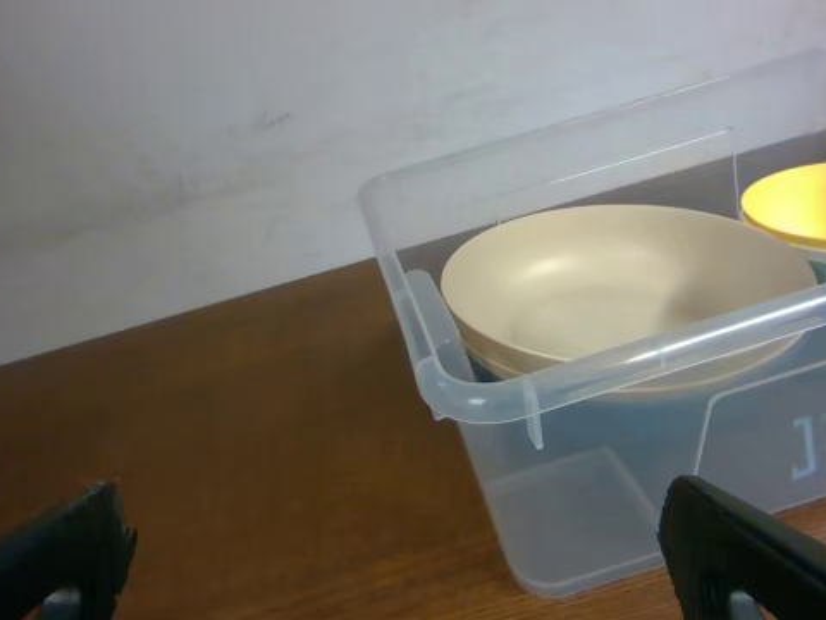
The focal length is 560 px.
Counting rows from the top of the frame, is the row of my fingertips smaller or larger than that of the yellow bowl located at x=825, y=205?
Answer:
The row number is larger for the fingertips.
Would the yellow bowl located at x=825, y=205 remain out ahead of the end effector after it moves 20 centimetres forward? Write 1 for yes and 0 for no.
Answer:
1
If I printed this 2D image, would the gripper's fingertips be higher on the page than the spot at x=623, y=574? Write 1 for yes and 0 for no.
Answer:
1.
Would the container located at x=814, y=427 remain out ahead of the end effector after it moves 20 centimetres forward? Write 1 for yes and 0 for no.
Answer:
0
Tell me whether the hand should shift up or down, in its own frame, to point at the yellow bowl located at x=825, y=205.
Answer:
For pointing at the yellow bowl located at x=825, y=205, the required vertical shift in gripper coordinates is down.
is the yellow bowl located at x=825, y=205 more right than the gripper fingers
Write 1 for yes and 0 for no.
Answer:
1
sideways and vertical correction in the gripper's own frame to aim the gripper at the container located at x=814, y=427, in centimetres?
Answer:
To center the container located at x=814, y=427 on the tool axis, the gripper moves 17 centimetres to the right and 7 centimetres down.
